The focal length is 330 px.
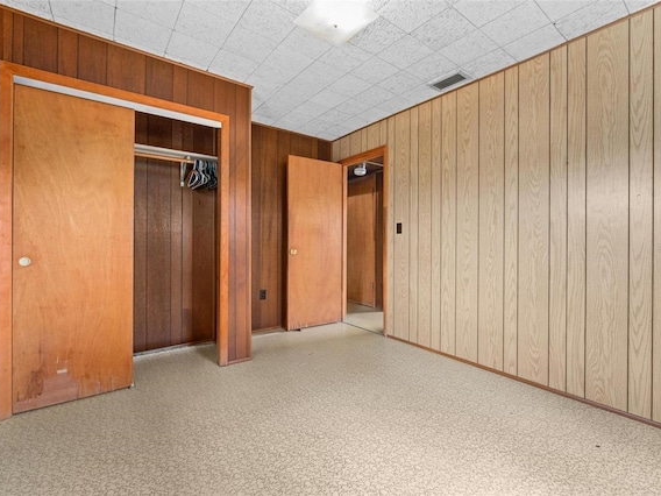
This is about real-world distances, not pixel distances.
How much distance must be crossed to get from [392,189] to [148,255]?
269 cm

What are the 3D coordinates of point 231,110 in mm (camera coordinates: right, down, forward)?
(-897, -1242, 2938)

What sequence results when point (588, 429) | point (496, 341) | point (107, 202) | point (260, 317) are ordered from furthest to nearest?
1. point (260, 317)
2. point (496, 341)
3. point (107, 202)
4. point (588, 429)

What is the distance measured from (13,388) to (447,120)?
3.95m

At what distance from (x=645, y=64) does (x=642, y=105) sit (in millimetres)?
249

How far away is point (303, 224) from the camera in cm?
417

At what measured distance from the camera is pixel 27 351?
210 cm

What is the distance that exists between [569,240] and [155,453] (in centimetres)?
294

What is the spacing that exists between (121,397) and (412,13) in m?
3.24

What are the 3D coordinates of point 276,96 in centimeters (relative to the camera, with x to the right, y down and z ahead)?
(-54, -151, 325)

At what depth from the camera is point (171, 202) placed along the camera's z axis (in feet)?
10.9

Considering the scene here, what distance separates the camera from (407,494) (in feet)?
4.72

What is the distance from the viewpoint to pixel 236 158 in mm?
2950

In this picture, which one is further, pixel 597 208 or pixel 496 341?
pixel 496 341

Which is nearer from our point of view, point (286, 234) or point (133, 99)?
point (133, 99)

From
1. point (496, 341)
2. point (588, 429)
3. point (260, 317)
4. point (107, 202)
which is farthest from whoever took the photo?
point (260, 317)

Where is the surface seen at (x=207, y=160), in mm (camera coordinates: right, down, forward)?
(-1246, -891, 3307)

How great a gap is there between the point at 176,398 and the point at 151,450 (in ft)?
1.88

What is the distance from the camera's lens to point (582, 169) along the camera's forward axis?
231 cm

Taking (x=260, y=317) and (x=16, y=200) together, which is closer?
(x=16, y=200)

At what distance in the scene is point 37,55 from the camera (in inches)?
84.1

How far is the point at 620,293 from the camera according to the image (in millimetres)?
2134

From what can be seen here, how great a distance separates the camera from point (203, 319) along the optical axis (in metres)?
3.54
